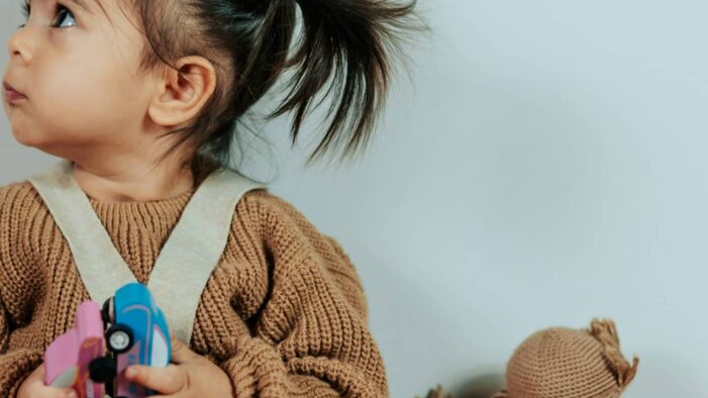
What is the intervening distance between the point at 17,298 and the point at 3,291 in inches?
0.5

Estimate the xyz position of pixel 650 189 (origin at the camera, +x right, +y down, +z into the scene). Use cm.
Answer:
(31, -1, 129)

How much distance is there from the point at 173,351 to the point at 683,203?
0.64 metres

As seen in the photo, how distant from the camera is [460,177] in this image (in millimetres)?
1285

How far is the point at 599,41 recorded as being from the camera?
127cm

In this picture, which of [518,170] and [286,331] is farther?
[518,170]

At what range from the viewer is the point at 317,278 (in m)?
1.03

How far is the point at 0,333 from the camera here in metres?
1.00

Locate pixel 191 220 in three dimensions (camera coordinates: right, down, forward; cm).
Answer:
(-14, 2, 103)

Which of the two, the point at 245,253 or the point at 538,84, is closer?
the point at 245,253

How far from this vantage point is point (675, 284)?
4.28ft

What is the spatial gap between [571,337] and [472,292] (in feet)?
0.50

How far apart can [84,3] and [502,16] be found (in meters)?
0.47

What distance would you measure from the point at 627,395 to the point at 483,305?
187 mm

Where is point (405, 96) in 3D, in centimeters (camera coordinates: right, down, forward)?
(5, -11, 126)

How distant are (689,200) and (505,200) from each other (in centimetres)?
19

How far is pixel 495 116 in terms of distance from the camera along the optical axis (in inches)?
50.2

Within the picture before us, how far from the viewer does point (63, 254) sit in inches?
39.1

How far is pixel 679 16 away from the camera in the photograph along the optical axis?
127 centimetres

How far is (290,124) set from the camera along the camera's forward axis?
125cm

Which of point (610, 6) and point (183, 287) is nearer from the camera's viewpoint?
point (183, 287)
